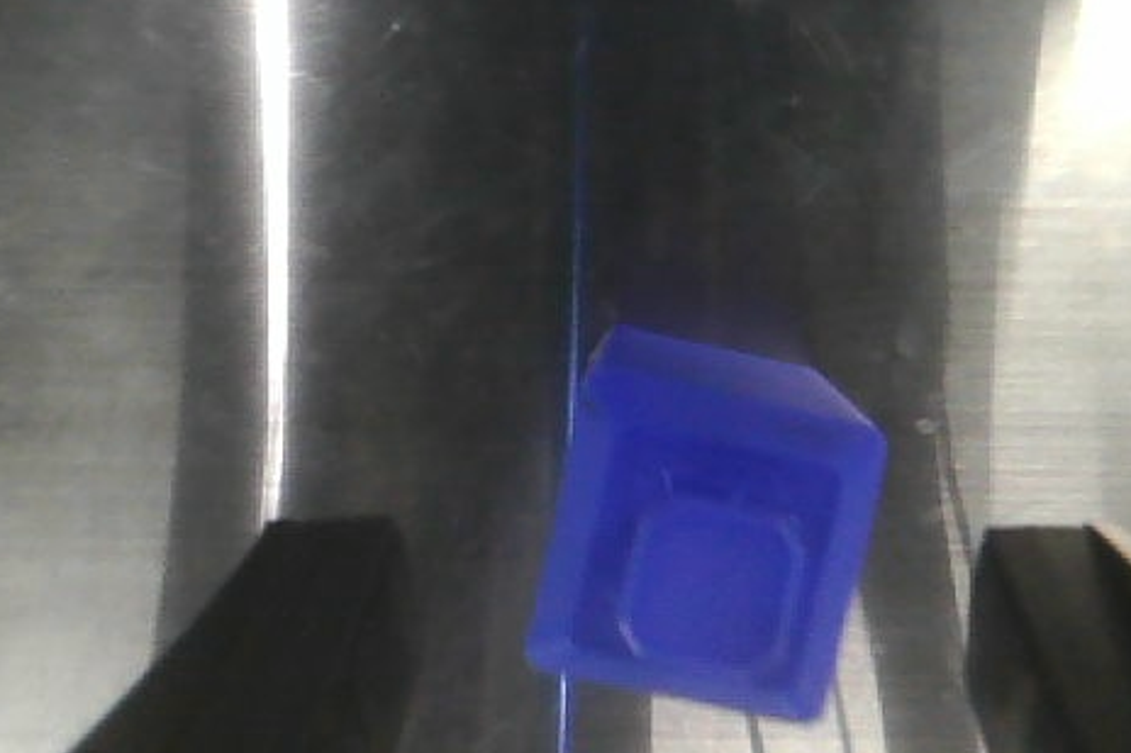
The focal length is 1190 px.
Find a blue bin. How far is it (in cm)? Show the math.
Pixel: (725, 471)
Edge pixels: (561, 493), (862, 556)
Span in the image = sqrt((862 - 561)^2 + (556 - 493)^2) = 308 px
True span ≈ 4.4 cm
Distance from the camera = focal length * true span / span in the image = 1190 * 4.4 / 308 = 17.0 cm
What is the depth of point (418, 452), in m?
0.233
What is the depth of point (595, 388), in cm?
17.2
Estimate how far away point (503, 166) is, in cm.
23.2
